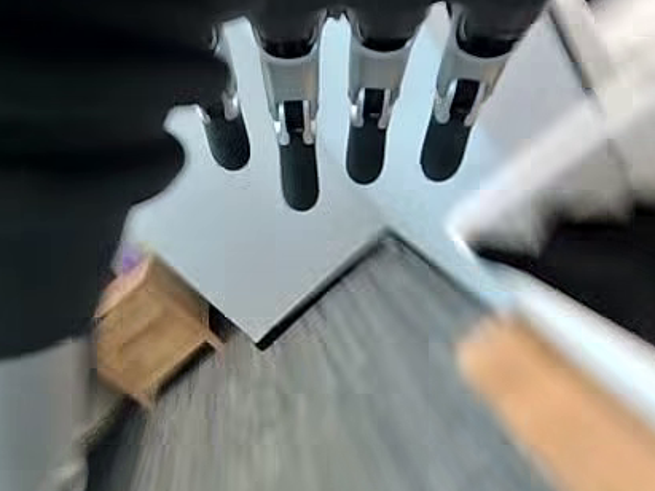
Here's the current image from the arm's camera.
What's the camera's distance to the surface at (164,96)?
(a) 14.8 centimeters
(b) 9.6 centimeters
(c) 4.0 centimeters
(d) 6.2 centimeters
d
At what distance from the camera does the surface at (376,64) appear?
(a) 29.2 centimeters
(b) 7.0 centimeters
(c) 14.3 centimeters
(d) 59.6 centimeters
c
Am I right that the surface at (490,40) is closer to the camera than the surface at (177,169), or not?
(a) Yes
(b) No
b
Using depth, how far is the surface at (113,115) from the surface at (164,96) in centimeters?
0.7 centimeters
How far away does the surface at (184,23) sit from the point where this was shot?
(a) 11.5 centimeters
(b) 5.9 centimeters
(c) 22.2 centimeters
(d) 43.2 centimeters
b
